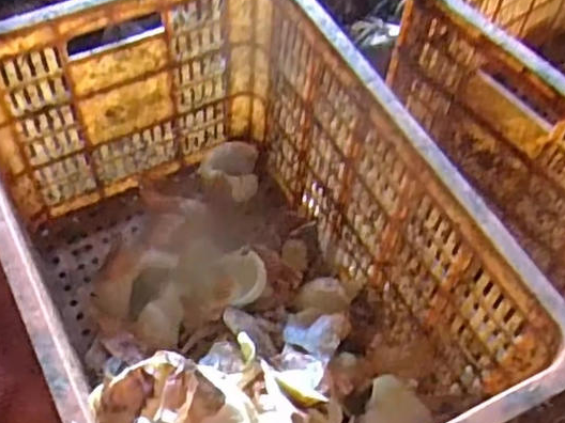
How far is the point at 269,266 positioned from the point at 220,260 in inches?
2.44

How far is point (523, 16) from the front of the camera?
87.5 cm

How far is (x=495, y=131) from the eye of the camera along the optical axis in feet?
2.294

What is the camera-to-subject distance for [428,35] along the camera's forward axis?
27.77 inches

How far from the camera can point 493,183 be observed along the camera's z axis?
0.731m

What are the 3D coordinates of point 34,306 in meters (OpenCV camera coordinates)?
(-0.175, 0.067, 0.478)

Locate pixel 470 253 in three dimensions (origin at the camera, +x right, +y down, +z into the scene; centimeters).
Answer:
(14.8, 3.4, 55.7)

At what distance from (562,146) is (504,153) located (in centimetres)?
7.1

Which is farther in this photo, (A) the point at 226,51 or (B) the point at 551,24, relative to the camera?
(B) the point at 551,24

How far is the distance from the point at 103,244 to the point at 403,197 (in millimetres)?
382

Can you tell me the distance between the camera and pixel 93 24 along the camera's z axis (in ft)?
2.108

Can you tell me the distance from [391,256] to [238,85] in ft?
0.880

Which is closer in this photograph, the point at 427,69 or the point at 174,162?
the point at 427,69

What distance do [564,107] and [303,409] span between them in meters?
0.341

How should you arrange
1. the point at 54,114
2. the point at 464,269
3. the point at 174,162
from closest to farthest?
the point at 464,269
the point at 54,114
the point at 174,162

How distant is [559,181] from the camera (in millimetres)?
664

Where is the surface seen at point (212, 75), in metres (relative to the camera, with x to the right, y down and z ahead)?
(-0.077, -0.149, 0.765)

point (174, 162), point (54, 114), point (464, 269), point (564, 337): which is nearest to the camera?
point (564, 337)

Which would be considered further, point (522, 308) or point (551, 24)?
point (551, 24)

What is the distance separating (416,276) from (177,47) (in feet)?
1.081

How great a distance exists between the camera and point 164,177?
842 mm

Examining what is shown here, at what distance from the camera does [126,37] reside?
0.677 metres

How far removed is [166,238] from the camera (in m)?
0.771
